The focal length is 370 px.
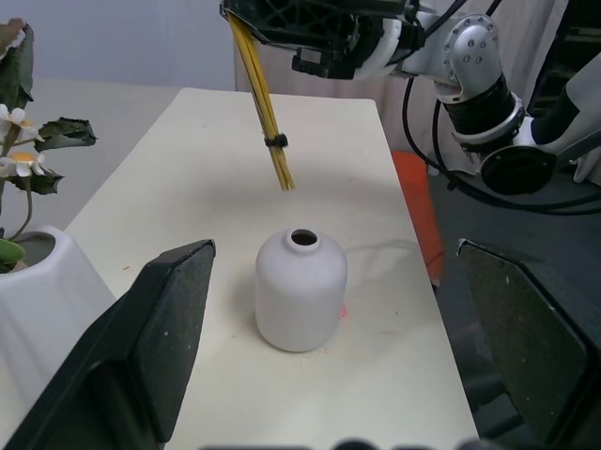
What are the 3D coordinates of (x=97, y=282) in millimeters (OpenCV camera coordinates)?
(-113, 30, 204)

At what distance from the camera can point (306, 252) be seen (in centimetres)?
25.2

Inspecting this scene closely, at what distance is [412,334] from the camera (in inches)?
12.09

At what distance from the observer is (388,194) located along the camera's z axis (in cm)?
46.4

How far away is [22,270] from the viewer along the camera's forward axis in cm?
16.5

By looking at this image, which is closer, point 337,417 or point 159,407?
point 159,407

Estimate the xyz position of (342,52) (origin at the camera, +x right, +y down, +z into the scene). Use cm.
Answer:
(2.6, -11.2, 23.2)

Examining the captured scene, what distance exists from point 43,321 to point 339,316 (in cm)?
19.7

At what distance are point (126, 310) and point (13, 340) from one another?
158 millimetres

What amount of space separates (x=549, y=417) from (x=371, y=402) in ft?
0.71

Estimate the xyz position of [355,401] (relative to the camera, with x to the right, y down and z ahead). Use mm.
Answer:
(39, 124, 264)

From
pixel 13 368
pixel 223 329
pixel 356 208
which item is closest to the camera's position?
pixel 13 368

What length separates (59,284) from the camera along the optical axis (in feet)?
0.58

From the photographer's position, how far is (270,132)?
0.23 meters

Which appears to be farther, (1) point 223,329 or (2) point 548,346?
(1) point 223,329

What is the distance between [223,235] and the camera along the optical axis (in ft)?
1.29

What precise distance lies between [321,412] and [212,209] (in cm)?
25.6

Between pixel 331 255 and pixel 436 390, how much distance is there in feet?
0.42

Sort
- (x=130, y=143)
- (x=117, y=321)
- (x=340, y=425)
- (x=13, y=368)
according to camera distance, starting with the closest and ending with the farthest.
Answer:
(x=117, y=321) < (x=13, y=368) < (x=340, y=425) < (x=130, y=143)

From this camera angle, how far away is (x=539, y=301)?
0.07m

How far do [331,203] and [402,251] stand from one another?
4.21 inches

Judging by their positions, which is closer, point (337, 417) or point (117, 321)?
point (117, 321)

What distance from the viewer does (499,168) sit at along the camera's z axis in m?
0.35
